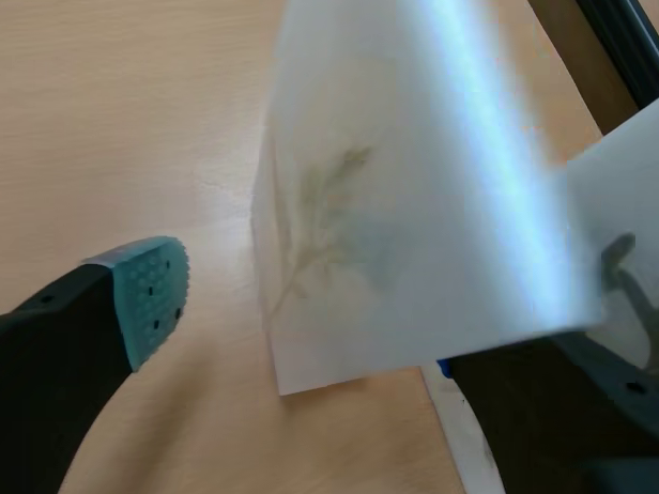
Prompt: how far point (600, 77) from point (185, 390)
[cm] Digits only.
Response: 35.5

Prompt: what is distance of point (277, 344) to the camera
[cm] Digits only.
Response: 16.4

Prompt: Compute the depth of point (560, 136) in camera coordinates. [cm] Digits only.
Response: 24.1

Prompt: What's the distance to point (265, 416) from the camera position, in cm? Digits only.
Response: 16.0

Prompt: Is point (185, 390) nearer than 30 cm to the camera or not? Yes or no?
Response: Yes

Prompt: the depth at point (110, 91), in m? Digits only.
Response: 0.195

